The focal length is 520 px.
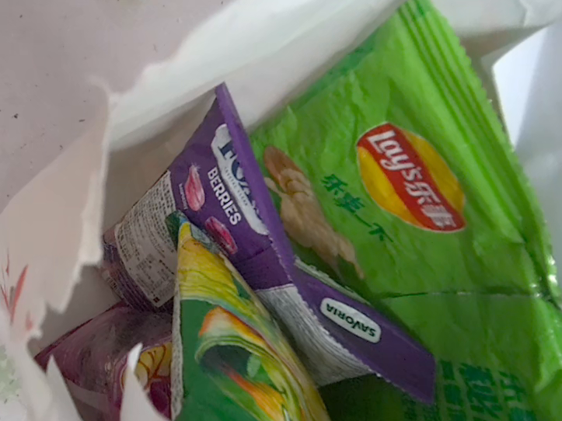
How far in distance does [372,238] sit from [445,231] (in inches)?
0.92

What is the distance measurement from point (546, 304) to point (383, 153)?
53mm

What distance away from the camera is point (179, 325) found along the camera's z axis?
0.130 meters

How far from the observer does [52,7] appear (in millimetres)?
318

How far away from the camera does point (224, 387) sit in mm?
121

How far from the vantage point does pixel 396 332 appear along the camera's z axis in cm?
17.7

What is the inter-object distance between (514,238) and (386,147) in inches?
1.50

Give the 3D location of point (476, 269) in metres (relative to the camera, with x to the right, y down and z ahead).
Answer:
(0.050, 0.016, 0.168)

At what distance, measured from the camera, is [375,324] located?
0.555 feet

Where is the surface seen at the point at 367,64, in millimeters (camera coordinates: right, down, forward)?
(20, -36, 156)

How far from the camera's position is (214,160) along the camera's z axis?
15.6cm

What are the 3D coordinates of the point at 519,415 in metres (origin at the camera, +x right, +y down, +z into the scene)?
(0.061, 0.054, 0.170)

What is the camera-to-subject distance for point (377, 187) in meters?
0.176

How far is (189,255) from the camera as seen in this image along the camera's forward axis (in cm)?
14.7

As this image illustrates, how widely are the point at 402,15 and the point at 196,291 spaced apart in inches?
3.16

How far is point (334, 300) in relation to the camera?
0.163 m
